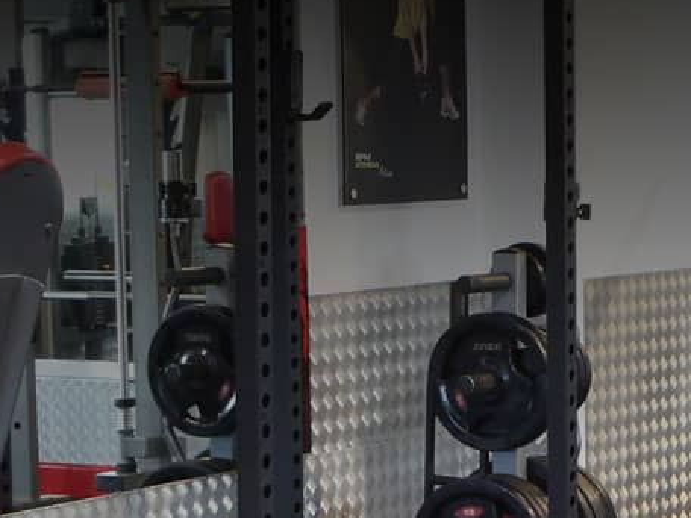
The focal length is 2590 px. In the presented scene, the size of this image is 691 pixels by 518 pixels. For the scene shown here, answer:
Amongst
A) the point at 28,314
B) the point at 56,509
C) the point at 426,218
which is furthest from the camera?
the point at 426,218

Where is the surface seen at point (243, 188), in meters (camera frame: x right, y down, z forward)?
(-0.21, -0.15, 5.49)

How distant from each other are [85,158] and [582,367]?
1.39 metres

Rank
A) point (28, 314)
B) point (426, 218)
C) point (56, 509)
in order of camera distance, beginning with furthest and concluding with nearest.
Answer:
point (426, 218) → point (56, 509) → point (28, 314)

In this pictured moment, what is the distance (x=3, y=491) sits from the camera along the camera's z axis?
604 cm

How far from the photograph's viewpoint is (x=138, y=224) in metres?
6.56

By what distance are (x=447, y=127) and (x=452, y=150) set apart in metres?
0.06

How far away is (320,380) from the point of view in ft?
21.6

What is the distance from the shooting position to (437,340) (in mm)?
6906

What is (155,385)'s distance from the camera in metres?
6.36

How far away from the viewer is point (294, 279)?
5.60m

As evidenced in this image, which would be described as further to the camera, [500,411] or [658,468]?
[658,468]

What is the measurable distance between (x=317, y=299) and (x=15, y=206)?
298 centimetres

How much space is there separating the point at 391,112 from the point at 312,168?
0.32 m

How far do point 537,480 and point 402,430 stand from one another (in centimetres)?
51

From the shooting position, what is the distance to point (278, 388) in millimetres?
5553

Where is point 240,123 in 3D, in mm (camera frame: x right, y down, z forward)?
(-216, -281, 5430)

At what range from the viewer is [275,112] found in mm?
5549

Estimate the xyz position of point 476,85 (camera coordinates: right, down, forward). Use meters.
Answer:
(0.36, -0.47, 7.02)

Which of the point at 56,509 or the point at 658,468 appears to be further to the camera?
the point at 658,468

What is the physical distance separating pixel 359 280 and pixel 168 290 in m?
0.51

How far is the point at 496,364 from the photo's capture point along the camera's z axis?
6441 millimetres

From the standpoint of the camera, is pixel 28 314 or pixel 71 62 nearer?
pixel 28 314
